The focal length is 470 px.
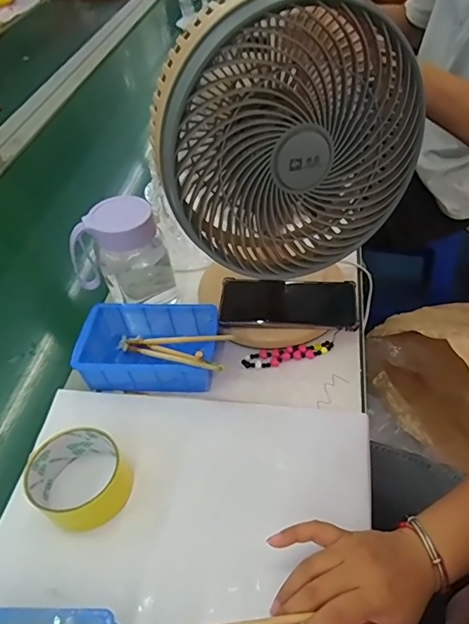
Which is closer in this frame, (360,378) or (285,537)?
(285,537)

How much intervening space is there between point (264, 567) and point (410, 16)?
50.34 inches

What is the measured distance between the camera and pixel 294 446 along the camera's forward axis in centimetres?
47.3

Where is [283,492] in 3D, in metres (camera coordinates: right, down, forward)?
(0.049, 0.180, 0.446)

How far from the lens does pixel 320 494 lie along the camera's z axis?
0.45 metres

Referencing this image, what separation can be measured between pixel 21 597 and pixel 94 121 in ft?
3.37

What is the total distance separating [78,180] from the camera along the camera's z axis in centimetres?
108.9

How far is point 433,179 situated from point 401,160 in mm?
708

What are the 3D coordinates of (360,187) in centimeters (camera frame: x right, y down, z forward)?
(11.8, -11.3, 43.2)

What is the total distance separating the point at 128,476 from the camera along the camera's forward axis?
1.532 ft

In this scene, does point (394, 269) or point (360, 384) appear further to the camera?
point (394, 269)

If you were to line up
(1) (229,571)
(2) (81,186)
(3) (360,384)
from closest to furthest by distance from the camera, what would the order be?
1. (1) (229,571)
2. (3) (360,384)
3. (2) (81,186)

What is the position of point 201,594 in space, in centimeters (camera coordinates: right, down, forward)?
(-2.8, 24.0, 38.1)

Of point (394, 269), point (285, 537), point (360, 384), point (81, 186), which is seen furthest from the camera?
point (394, 269)

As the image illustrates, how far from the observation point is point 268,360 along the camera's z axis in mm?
545

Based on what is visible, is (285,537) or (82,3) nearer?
(285,537)

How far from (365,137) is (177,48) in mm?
160

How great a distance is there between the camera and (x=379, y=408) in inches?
41.30

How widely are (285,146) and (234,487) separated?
0.31 meters

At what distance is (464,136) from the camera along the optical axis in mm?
834

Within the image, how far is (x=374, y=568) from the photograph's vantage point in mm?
319

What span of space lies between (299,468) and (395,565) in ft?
0.47

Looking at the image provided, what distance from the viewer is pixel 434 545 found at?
0.36 meters
